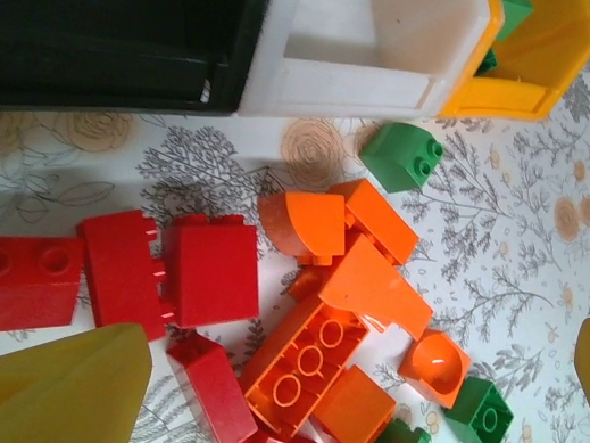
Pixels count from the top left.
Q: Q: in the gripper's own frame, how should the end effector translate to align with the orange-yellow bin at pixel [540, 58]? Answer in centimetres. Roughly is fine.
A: right 13cm; up 1cm
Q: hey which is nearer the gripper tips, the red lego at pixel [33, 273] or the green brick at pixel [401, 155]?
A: the red lego
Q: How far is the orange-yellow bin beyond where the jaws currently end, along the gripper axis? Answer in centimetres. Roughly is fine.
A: around 26cm
